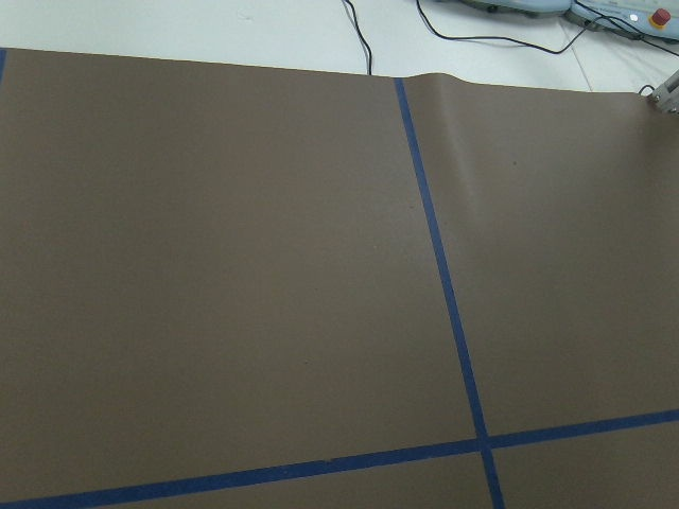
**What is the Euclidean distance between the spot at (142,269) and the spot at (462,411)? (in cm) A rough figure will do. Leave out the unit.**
29

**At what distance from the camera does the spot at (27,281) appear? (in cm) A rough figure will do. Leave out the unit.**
38

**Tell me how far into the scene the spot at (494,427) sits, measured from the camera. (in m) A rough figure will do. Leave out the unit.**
0.42

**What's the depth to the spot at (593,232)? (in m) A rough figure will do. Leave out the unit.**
0.54

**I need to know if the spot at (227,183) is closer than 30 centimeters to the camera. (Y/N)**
N.

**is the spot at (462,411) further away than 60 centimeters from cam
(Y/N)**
N.

